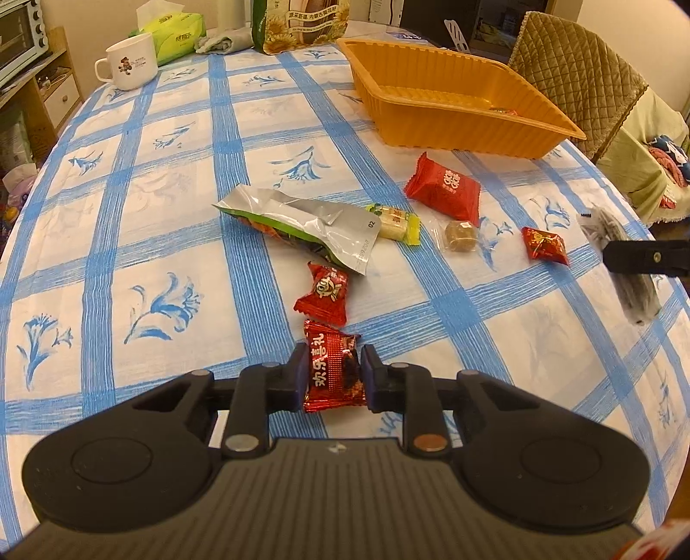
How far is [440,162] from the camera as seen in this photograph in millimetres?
297

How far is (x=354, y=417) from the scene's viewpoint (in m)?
0.160

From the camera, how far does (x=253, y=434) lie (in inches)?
2.47

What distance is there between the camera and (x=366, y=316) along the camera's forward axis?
0.195 meters

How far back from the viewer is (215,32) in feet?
1.904

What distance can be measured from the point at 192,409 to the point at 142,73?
0.546 meters

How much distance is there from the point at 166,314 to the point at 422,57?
0.444 metres

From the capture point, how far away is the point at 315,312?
7.02 inches

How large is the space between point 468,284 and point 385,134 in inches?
6.67

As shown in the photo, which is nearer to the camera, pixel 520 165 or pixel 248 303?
pixel 248 303

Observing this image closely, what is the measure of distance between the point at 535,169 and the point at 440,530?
39.4 cm

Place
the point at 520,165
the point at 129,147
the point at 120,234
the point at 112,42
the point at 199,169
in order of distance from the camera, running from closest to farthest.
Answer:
the point at 120,234, the point at 199,169, the point at 129,147, the point at 520,165, the point at 112,42

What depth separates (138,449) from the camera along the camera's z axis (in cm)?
5.0

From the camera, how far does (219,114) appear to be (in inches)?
12.84

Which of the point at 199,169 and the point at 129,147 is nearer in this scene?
the point at 199,169

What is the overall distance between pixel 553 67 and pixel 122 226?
1.075m

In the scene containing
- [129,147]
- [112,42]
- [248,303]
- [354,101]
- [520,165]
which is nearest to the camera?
[248,303]

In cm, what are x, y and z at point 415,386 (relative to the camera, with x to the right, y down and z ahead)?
(2.2, 3.3, 8.6)

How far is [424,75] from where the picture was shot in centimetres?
38.7

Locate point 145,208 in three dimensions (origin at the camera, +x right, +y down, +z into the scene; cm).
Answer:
(-16.3, -5.5, 23.5)

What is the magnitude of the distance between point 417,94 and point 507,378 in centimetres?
38.2

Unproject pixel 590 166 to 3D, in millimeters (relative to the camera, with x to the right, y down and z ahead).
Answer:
(389, -164, 359)

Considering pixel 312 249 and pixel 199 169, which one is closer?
pixel 312 249
